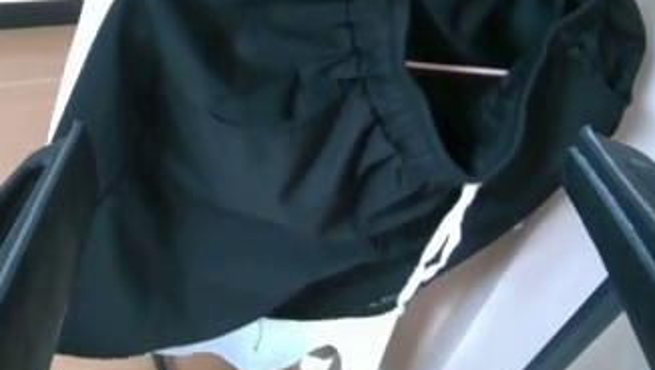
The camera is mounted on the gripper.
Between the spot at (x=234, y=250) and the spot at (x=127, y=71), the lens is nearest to the spot at (x=127, y=71).
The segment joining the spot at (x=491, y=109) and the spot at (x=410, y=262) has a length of 166 millimeters.
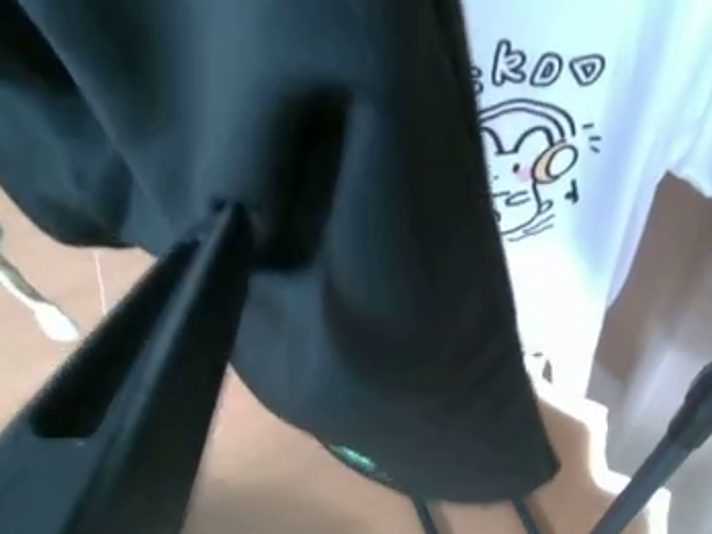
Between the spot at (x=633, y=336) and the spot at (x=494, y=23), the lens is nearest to the spot at (x=494, y=23).
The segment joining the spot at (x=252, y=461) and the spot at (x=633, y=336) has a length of 722 millimeters.
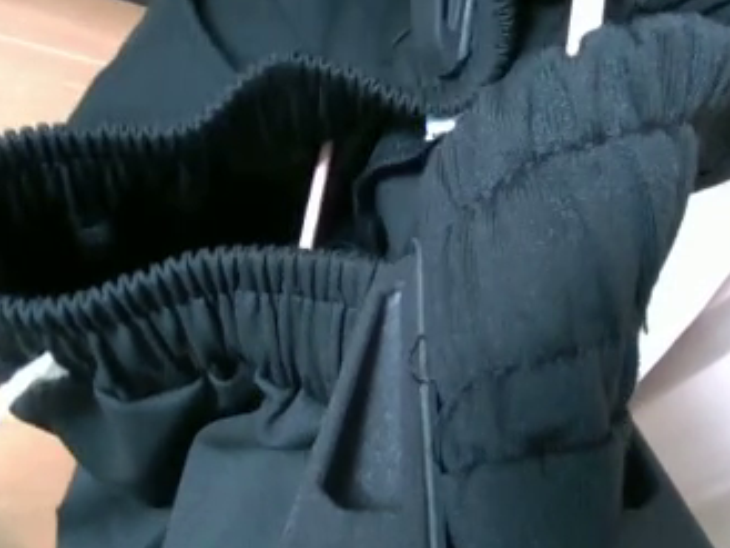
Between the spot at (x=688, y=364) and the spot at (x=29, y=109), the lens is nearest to the spot at (x=688, y=364).
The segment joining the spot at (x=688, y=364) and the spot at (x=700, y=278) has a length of 106 millimeters.
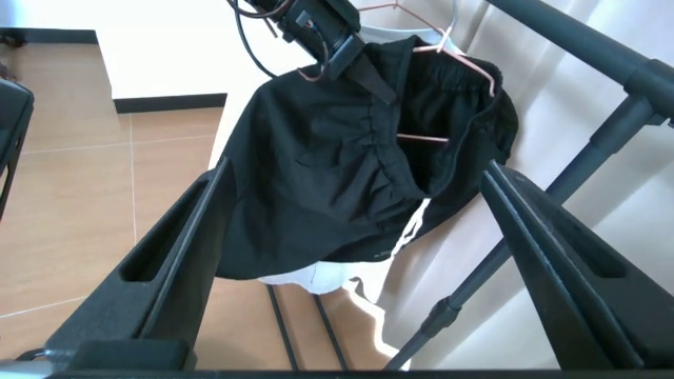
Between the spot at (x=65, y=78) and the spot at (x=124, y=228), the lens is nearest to the spot at (x=124, y=228).
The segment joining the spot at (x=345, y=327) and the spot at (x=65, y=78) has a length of 2037 millimeters.
